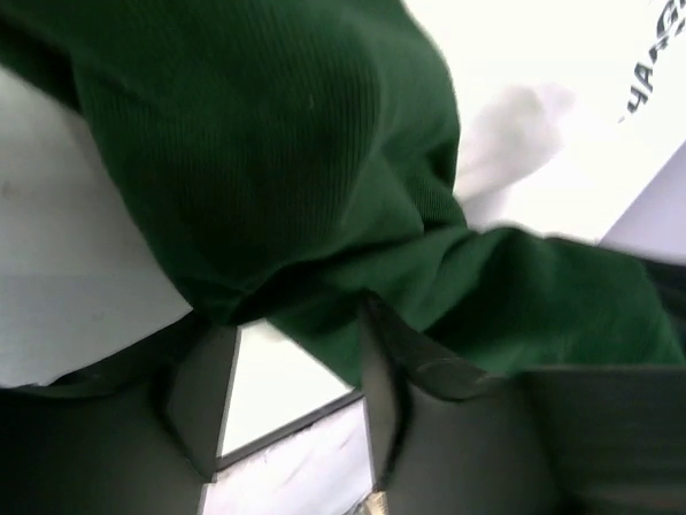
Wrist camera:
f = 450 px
Operator: Which way should the end effector shift to line up with the lettering at (662, 36), left or right? Tell me briefly.
Robot: Relative to the gripper, the lettering at (662, 36) is on the right.
Operator: how far ahead along the gripper direction is the lettering at (662, 36)
Give it in millimetres. Tell me briefly.
Robot: The approach depth from the fingertips to the lettering at (662, 36) is about 175 mm.
